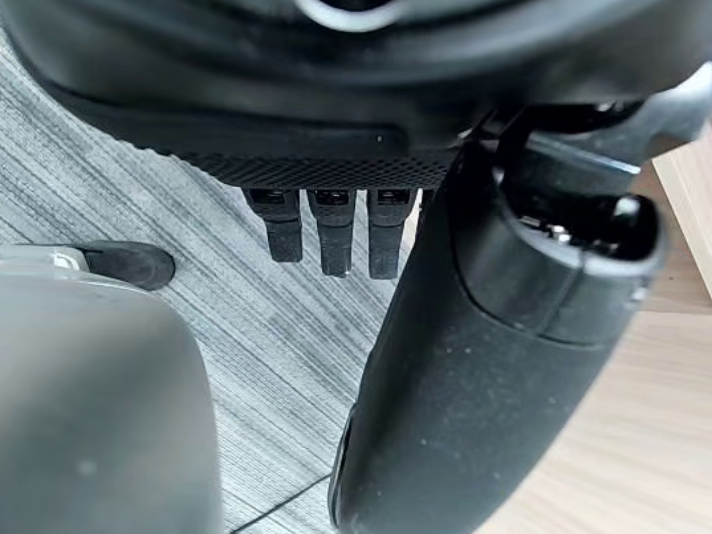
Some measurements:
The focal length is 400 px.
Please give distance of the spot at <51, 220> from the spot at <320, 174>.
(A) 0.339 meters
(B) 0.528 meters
(B)
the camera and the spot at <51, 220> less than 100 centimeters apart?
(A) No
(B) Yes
(B)
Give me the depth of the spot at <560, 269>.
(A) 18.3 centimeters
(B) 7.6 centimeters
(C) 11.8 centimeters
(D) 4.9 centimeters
(D)
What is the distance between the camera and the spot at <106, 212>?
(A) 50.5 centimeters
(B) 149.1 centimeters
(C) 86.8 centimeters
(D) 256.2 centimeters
(A)
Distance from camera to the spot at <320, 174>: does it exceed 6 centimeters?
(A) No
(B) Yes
(B)
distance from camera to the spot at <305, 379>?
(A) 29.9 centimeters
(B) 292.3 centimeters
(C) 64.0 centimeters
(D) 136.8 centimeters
(C)
